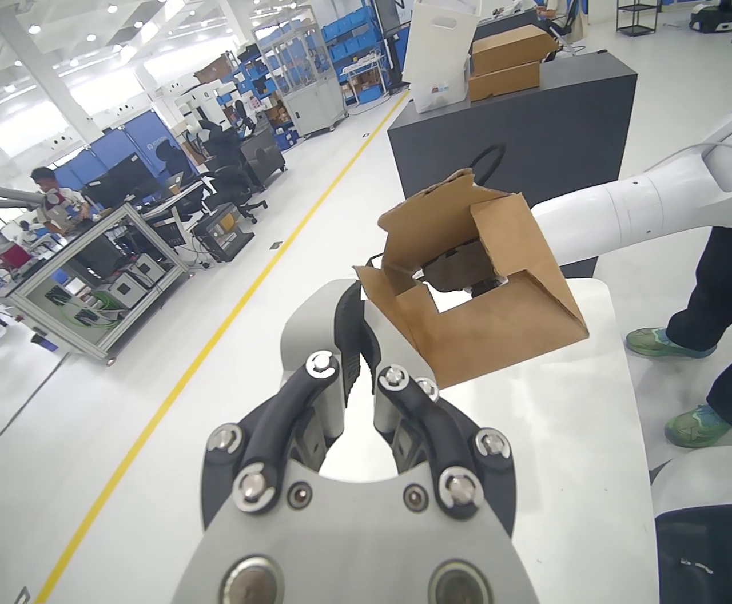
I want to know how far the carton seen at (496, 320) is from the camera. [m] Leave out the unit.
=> 0.153
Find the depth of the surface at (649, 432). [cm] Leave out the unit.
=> 83.6
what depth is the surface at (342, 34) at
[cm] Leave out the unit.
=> 540.4
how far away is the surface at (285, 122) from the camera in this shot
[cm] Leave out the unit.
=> 674.2
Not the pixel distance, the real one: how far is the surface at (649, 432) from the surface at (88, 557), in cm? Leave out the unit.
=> 255.8
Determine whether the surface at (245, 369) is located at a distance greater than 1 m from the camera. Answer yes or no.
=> Yes.
